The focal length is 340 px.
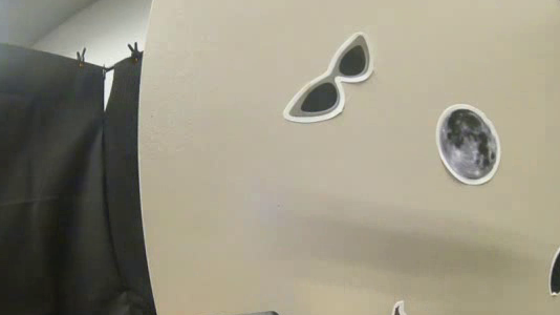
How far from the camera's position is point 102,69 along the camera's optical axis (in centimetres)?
125.1

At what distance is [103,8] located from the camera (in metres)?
1.387

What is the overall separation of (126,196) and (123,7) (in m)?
1.017

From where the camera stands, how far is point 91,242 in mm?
1007

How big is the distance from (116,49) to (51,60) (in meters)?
0.296

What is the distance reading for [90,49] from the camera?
4.353 ft

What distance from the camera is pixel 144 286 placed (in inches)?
39.44

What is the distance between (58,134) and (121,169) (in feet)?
0.917

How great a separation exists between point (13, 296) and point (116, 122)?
76.5 centimetres

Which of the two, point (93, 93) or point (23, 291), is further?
point (93, 93)

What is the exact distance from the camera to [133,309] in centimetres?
98.2

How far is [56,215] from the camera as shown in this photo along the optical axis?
3.062 feet

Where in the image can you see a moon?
(469, 143)

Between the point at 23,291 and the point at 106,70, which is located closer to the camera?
the point at 23,291

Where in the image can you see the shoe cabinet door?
(357, 207)

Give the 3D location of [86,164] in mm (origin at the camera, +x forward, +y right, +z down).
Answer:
(1092, -684, -9)

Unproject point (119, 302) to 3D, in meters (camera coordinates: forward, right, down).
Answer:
(0.975, -0.561, 0.527)

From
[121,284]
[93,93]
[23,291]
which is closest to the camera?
[23,291]

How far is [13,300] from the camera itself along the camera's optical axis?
2.308 feet
